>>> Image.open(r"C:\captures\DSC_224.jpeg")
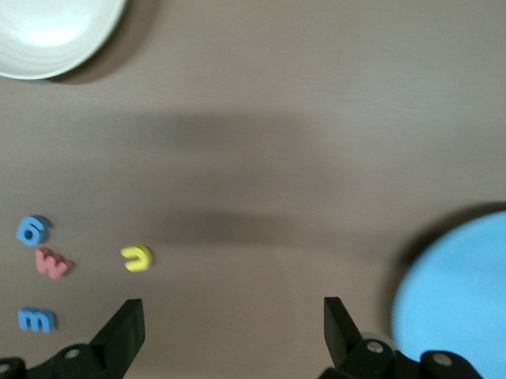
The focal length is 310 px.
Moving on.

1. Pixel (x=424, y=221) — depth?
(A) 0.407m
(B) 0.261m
(B)
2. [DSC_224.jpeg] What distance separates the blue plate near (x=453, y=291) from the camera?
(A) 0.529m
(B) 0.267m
(B)
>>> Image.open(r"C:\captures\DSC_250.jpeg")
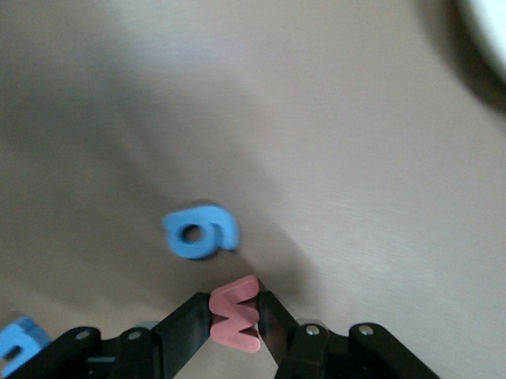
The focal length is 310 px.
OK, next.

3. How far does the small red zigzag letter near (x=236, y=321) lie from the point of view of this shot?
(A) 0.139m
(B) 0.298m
(A)
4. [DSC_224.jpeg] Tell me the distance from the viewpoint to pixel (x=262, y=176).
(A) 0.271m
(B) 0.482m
(A)
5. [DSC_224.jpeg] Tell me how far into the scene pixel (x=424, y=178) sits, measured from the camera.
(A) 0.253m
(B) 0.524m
(A)
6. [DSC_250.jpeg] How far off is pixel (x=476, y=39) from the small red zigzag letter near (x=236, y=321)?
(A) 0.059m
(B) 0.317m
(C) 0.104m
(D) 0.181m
(D)
